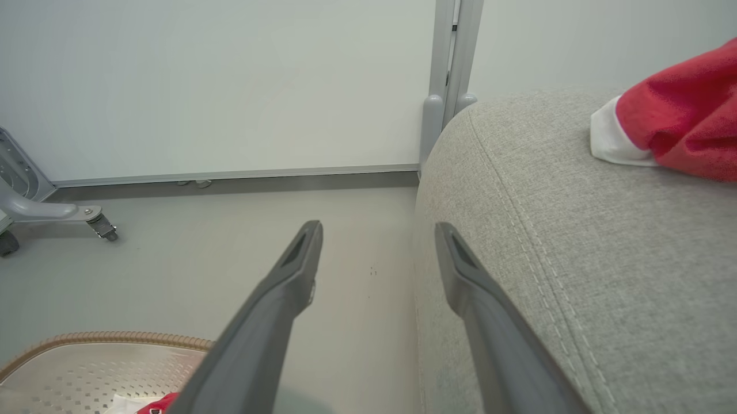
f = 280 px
The vector from the large grey fabric-upholstered seat located at (547,242) to the grey upright post located at (441,70) has a length of 47.2 cm.
Measured point to point, point (668,140) and the pale wall panel located at (230,87) are 61.2 cm apart.
Looking at the pale wall panel located at (230,87) and the large grey fabric-upholstered seat located at (547,242), the one further back is the pale wall panel.
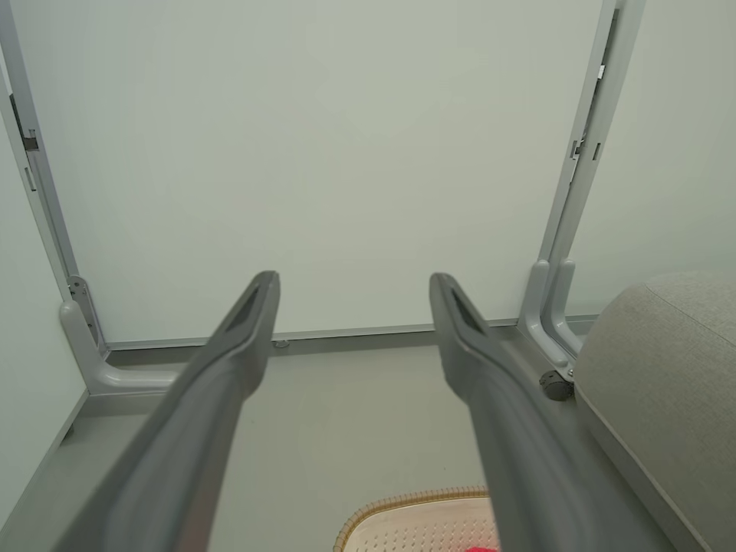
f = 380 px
The vector from point (460,352) to point (491,234) has a length of 76.8 cm.
Measured point to point, point (201,420) and the grey frame leg located at (112,377) are 72.1 cm apart.
Looking at point (381,238) and point (460,352), the one further back is point (381,238).
